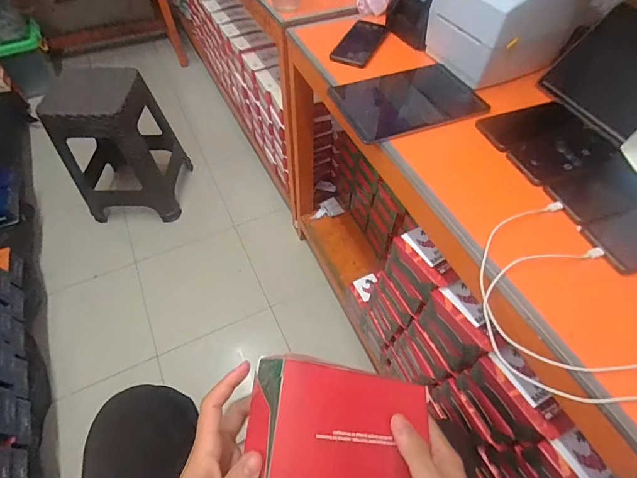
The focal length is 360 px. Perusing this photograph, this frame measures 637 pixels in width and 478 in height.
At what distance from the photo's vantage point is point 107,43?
2083 mm

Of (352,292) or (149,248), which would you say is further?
(149,248)

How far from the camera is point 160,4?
1.940 metres

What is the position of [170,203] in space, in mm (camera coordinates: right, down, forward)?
(-608, -146, 1462)

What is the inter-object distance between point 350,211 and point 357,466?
104.9 cm

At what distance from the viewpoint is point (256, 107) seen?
1333 millimetres

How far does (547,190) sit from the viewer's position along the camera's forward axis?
0.521m

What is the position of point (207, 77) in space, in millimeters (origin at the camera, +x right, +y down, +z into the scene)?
(-722, -1045, 2305)

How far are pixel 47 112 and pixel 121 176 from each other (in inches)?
21.28

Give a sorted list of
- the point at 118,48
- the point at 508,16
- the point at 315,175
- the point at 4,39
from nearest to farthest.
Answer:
the point at 508,16, the point at 315,175, the point at 4,39, the point at 118,48

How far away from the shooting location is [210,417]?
331 mm

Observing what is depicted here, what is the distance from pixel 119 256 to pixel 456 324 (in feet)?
4.302

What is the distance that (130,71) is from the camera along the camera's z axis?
122.2 centimetres

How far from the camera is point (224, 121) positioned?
6.761 feet

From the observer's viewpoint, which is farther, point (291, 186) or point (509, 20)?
point (291, 186)

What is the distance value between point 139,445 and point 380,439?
380mm

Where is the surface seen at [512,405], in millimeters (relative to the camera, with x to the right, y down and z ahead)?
(267, 230, 491)

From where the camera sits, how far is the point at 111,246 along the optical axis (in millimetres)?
1419

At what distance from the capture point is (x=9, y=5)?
169.8cm

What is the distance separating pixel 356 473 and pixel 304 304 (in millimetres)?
964

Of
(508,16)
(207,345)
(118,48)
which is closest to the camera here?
(508,16)

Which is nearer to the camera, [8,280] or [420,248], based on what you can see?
[420,248]

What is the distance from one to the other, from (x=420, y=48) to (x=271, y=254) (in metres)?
0.891
